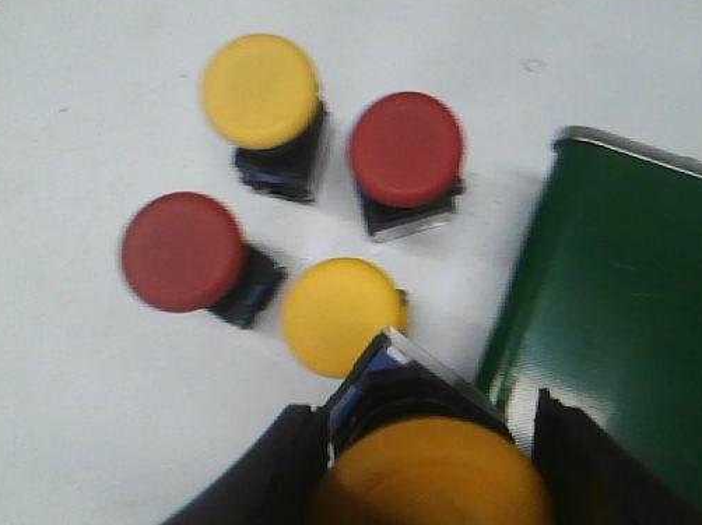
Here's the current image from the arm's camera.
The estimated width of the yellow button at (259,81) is 38 mm.
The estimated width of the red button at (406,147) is 36 mm.
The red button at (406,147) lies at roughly 223 mm from the camera.
